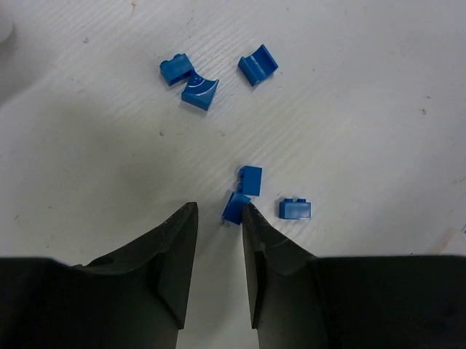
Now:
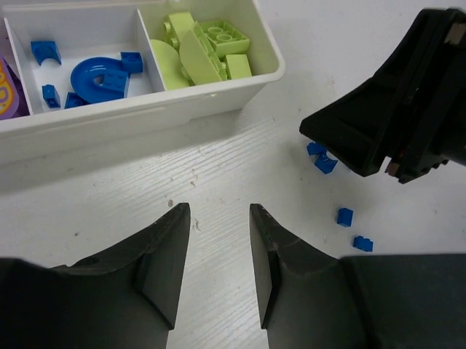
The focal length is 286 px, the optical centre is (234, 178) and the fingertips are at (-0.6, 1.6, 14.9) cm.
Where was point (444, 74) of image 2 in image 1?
out of view
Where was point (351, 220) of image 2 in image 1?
[260, 182]
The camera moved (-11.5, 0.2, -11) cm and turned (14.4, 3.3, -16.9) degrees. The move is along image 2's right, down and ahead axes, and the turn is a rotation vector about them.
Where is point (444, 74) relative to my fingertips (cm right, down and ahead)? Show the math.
In image 1: out of view, so can't triangulate
Depth ≈ 15.8 cm
Right of the camera ≈ 11.8 cm
Down from the camera ≈ -5.8 cm
Offset = (right, down, depth) - fingertips = (11.8, -5.8, 15.8) - (-0.6, 1.6, 14.9) = (12.4, -7.4, 0.9) cm
If I closed now, would that point be between the fingertips? no
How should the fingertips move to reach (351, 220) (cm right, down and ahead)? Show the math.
In image 1: (260, 182)
Lens distortion: small
Corrected for the turn = (260, 182) rotated by (-14.4, -3.3, 16.9) degrees = (231, 260)
Parallax in x = 231 - 351 = -120 px
Pixels from centre = 231 - 234 = -3 px
Depth = (focal length * move right - pixels from centre * move ahead) / parallax = (286 * (-11.5) - (-3) * (-11)) / (-120) = (-3289 - 33) / (-120) = -3322 / (-120) = 27.7 cm
Right of the camera = (x - centre x) * depth / focal length = (351 - 234) * 27.7 / 286 = 11.3 cm
Down from the camera = (y - centre y) * depth / focal length = (220 - 178) * 27.7 / 286 = 4.1 cm
Offset = (right, down, depth) - fingertips = (11.3, 4.1, 27.7) - (-0.6, 1.6, 14.9) = (11.9, 2.5, 12.8) cm
If I closed now, would that point be between the fingertips? no
